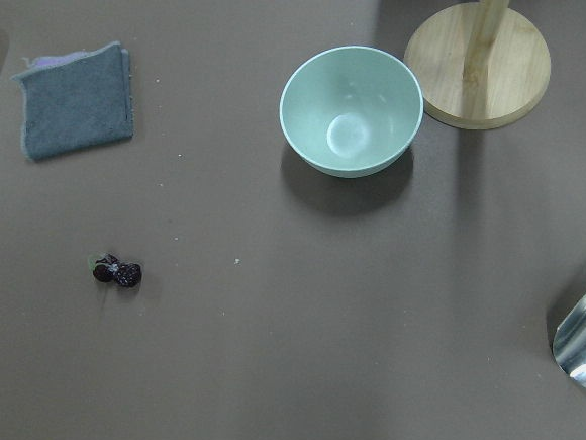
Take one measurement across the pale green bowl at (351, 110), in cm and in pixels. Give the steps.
True span ≈ 13.1 cm
Edge pixels: (303, 158), (400, 60)
Apparent span = √((400 − 303)² + (158 − 60)²) = 138 px
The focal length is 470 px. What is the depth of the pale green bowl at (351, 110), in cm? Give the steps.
Depth = focal length × true span ÷ apparent span = 470 × 13.1 ÷ 138 = 44.6 cm
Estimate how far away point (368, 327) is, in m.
0.432
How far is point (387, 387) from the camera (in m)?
0.415
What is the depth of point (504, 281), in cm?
43.1
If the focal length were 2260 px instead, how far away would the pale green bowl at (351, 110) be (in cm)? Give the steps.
Depth = focal length × true span ÷ apparent span = 2260 × 13.1 ÷ 138 = 214.5 cm
